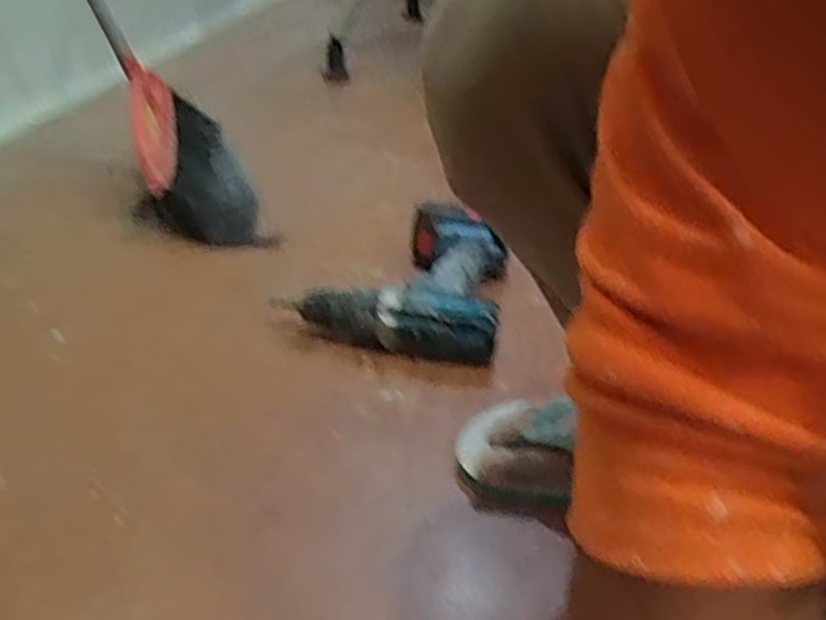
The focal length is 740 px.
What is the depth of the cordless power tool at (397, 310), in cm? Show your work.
Edge pixels: (290, 306), (497, 306)
True size parallel to the image plane ≈ 21.7 cm
Apparent size = 497 - 290 = 207 px
Distance from the camera = focal length * true size / apparent size = 740 * 21.7 / 207 = 77.6 cm
